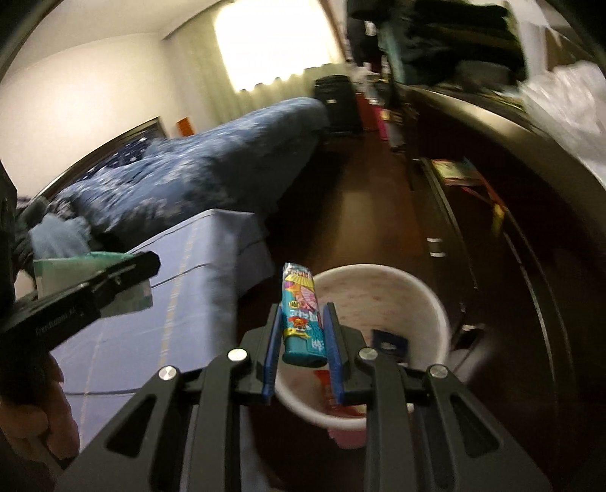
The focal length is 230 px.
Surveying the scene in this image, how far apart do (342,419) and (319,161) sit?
2059mm

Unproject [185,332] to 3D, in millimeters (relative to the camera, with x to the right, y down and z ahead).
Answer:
(-123, 83, 208)

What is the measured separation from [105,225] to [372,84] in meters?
1.810

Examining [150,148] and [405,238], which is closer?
[405,238]

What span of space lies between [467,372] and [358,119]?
2647mm

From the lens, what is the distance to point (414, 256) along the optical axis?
870 mm

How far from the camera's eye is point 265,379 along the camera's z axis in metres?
0.071

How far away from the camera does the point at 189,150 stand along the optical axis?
0.740 m

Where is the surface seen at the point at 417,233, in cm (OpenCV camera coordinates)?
(51.1, -8.0, 95.9)

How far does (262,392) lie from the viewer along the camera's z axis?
0.064m

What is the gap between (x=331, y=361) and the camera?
0.267ft

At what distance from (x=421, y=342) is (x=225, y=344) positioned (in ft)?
0.873

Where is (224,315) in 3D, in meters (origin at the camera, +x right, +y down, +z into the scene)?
(-0.091, 0.073, 0.247)

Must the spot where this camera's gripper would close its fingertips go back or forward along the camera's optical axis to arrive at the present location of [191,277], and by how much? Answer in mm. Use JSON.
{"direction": "forward", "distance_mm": 149}

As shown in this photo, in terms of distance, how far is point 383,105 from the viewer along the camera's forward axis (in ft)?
4.421

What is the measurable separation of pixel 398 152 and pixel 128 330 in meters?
2.067

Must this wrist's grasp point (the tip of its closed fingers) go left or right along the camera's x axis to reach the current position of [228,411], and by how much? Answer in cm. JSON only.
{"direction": "left", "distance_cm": 2.2}

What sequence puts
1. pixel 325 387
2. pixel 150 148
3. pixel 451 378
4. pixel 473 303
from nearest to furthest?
pixel 451 378 < pixel 473 303 < pixel 325 387 < pixel 150 148

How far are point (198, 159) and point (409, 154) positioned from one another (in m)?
0.939

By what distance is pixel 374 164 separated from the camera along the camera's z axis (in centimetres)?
165.7

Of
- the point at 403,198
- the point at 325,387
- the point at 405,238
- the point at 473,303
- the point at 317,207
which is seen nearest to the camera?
the point at 473,303

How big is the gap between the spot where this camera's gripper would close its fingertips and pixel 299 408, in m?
0.139

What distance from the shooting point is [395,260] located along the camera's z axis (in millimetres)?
885

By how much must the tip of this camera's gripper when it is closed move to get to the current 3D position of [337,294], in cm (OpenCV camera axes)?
(5.0, 3.1, 22.6)

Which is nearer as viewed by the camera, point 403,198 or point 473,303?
point 473,303

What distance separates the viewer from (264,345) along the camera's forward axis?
84mm

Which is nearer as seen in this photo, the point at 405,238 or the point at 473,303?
the point at 473,303
